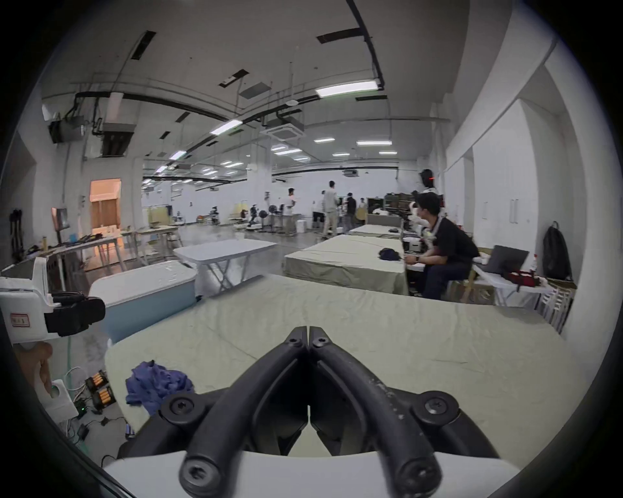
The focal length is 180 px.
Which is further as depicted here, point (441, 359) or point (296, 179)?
point (296, 179)

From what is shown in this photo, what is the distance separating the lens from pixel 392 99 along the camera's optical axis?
15.161ft

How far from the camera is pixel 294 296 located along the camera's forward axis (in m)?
0.976

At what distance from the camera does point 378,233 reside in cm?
375.6

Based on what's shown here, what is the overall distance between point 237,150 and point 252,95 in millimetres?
3443

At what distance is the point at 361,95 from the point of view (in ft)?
15.587

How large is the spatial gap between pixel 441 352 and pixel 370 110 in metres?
7.600

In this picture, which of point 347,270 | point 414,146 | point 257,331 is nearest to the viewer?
point 257,331

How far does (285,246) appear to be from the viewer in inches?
182.35

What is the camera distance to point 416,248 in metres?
4.058

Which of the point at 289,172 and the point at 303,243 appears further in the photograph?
the point at 289,172

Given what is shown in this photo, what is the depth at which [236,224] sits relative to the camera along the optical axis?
7.845 m

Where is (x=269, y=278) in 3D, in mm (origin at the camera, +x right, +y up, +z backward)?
(-290, -197, -1223)

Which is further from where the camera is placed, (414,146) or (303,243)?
(414,146)

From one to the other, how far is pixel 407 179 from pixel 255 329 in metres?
8.401

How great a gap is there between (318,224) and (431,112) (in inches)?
250.05

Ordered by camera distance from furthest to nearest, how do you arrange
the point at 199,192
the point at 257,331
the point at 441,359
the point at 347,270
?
the point at 199,192 > the point at 347,270 > the point at 257,331 > the point at 441,359

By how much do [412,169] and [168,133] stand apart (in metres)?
10.724

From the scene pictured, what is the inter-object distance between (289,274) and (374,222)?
4.384m

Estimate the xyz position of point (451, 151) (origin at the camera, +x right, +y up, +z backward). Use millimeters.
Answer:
(3645, 2570, -3447)

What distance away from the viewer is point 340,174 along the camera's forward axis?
7697mm

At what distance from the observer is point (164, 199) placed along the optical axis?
6.861 m

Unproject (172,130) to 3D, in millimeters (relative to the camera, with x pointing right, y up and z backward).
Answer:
(-5774, 4925, -5050)
